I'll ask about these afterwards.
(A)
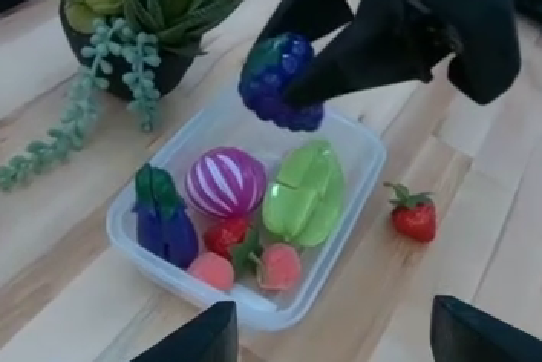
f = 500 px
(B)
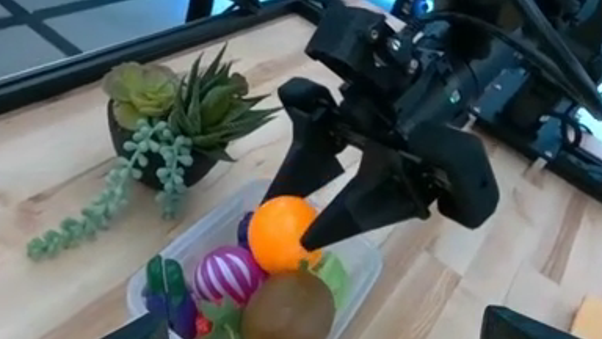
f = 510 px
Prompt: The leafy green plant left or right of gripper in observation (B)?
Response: left

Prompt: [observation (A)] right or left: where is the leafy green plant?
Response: left

